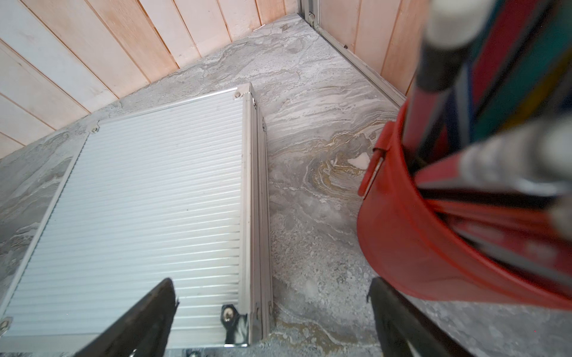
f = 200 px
### how much left or right till im lined up with the smaller silver ribbed case at [149, 200]
Left by 11.2 cm.

### Question for the scene: gripper goes 18 cm ahead in its facing direction — is the smaller silver ribbed case at [149, 200] still beyond it?
Nope.

